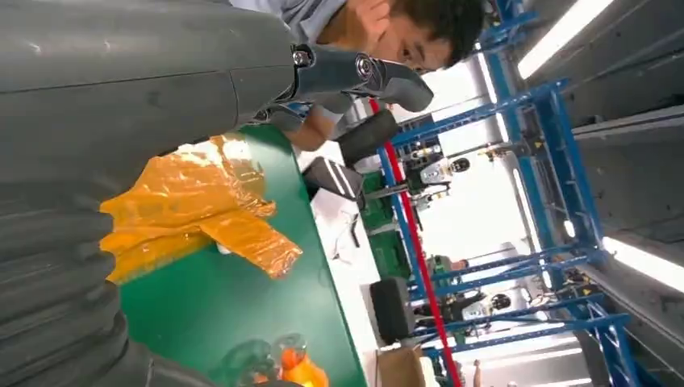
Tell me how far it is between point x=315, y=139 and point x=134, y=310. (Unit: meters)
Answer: Approx. 0.635 m.
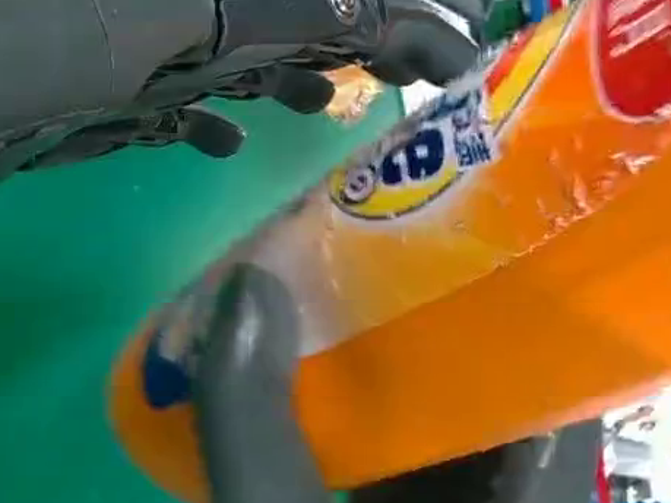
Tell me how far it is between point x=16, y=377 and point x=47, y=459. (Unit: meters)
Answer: Approx. 0.044 m.
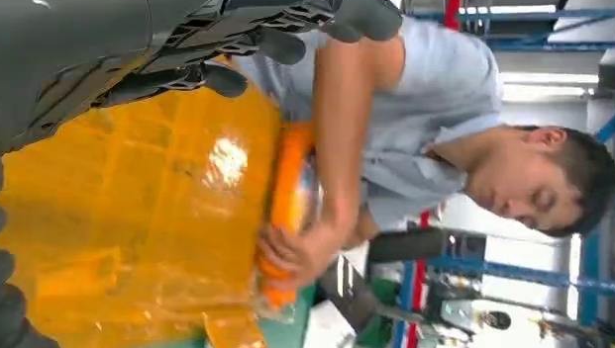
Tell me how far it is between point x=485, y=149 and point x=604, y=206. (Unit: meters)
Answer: Approx. 0.180 m.
